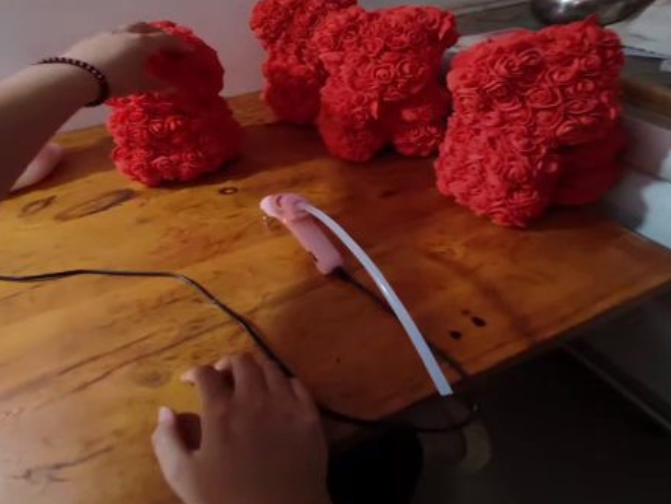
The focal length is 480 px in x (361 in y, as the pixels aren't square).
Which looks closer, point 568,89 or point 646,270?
point 568,89

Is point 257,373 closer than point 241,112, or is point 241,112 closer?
point 257,373

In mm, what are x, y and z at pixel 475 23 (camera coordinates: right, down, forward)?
(237, -512, 744)

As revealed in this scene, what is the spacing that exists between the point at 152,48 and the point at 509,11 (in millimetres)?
692

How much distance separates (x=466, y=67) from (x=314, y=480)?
418 mm

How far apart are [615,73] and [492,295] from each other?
276 millimetres

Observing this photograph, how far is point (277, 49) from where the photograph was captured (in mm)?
586

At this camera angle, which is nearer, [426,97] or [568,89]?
[568,89]

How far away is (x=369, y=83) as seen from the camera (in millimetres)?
505

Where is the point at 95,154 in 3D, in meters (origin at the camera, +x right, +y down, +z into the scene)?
(-0.353, -0.187, 0.647)

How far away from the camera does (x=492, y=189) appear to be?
477 mm

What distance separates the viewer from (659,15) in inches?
24.41

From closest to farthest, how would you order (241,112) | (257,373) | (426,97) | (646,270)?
(257,373) < (646,270) < (426,97) < (241,112)

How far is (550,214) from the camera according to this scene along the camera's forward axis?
54.2cm

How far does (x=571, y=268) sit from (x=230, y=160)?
0.42 meters

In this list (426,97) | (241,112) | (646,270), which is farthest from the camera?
(241,112)

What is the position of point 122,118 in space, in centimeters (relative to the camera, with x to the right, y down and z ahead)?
(-24.1, -19.8, 49.0)

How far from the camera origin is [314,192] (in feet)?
1.88

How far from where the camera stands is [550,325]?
0.43 meters

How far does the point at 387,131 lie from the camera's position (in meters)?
0.58

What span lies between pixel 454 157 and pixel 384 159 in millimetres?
143

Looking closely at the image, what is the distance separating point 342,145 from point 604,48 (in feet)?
0.98

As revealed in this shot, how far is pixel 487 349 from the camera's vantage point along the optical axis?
41.9cm
